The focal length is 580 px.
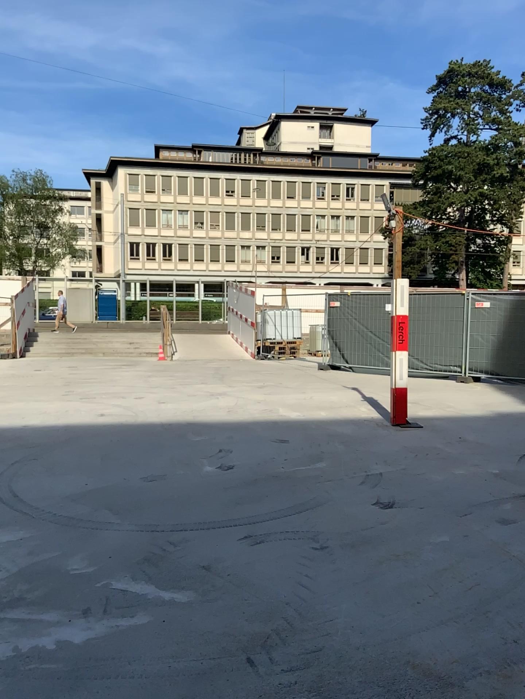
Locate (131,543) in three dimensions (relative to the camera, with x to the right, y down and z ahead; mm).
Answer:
(-868, 1346, 3875)

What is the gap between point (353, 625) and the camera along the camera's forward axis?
9.55 ft

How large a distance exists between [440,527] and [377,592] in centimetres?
115

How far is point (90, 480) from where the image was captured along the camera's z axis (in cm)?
496

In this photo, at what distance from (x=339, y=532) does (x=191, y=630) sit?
5.06 ft

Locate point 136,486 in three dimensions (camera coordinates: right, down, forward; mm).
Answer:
(-1048, 1214, 4883)

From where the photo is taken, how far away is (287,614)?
302 cm

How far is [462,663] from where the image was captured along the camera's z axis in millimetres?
2607

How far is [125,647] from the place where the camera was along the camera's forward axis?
2.70 m

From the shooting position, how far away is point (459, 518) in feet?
14.3

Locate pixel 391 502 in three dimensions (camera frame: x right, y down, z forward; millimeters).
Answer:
(1044, 1295, 4680)

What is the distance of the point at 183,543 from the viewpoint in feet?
12.8

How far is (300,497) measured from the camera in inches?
188

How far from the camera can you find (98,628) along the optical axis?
2.86 meters
